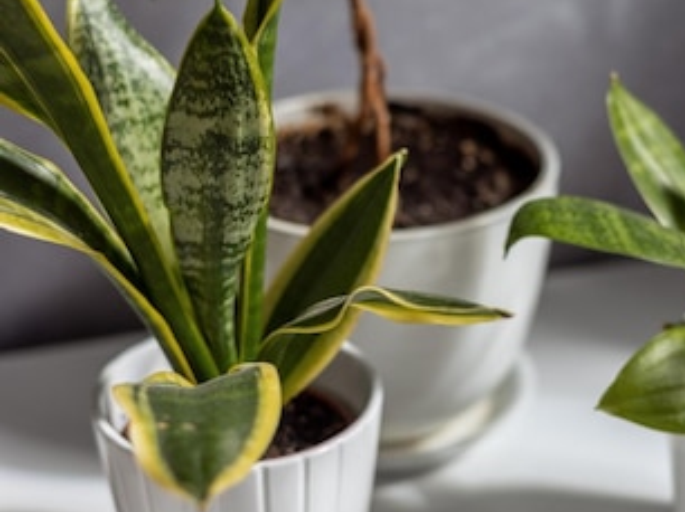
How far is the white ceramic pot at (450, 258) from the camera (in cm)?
98.9
